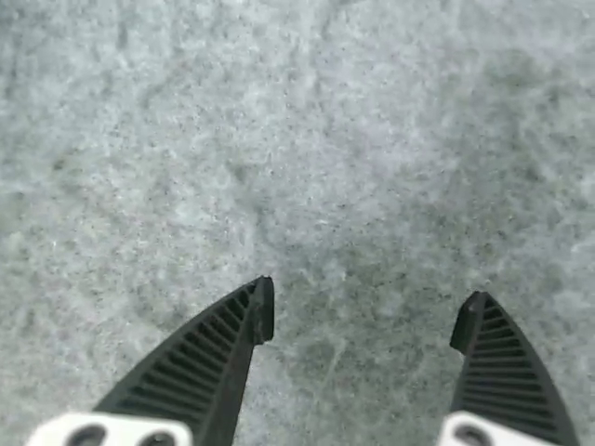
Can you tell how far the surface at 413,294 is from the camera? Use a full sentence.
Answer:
From the viewpoint of this photo, the surface at 413,294 is 13.1 centimeters away.
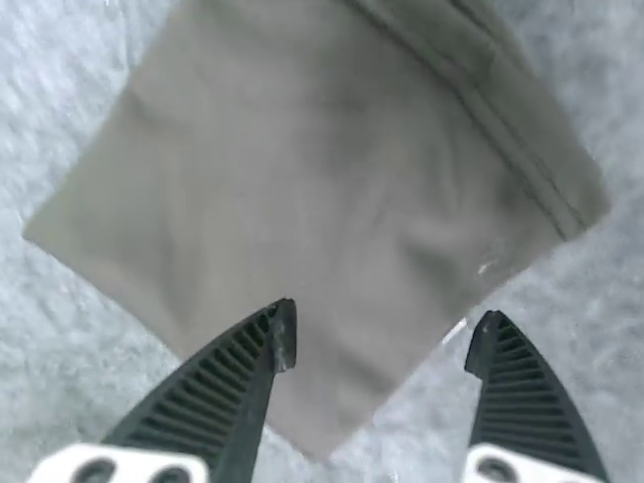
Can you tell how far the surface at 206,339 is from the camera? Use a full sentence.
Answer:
From the viewpoint of this photo, the surface at 206,339 is 20.5 centimeters away.
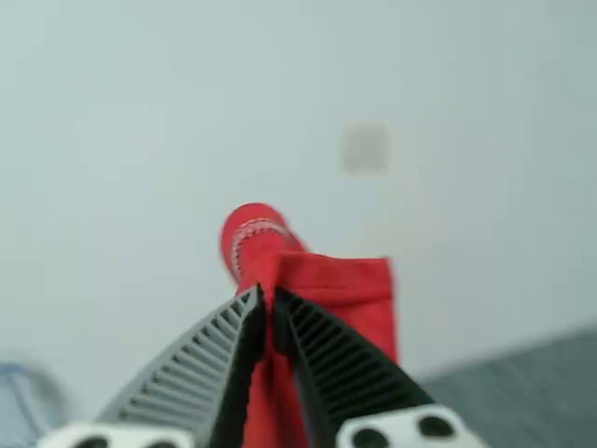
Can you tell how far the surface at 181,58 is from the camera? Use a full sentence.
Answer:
From the viewpoint of this photo, the surface at 181,58 is 47.7 centimeters away.
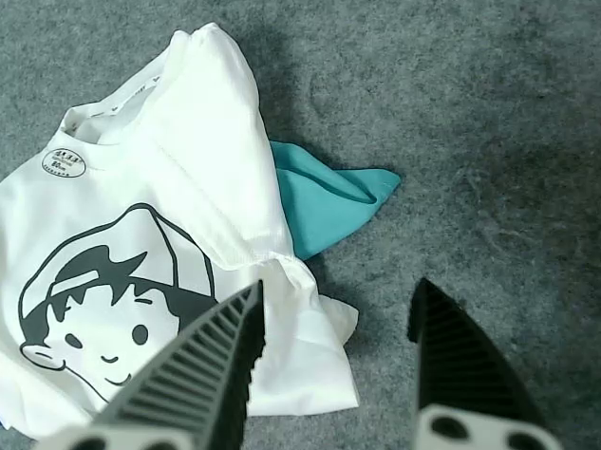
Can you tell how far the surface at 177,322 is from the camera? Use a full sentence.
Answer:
From the viewpoint of this photo, the surface at 177,322 is 23.7 centimeters away.
